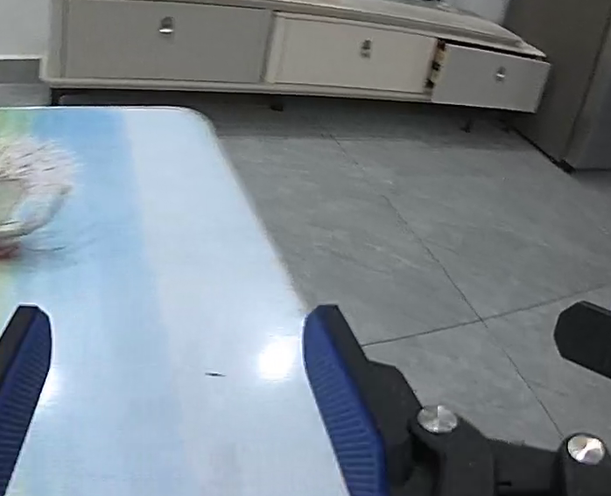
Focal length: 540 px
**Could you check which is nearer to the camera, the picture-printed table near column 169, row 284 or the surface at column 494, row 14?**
picture-printed table near column 169, row 284

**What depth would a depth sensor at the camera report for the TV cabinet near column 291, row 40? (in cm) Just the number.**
147.3

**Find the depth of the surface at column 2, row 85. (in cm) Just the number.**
144.4

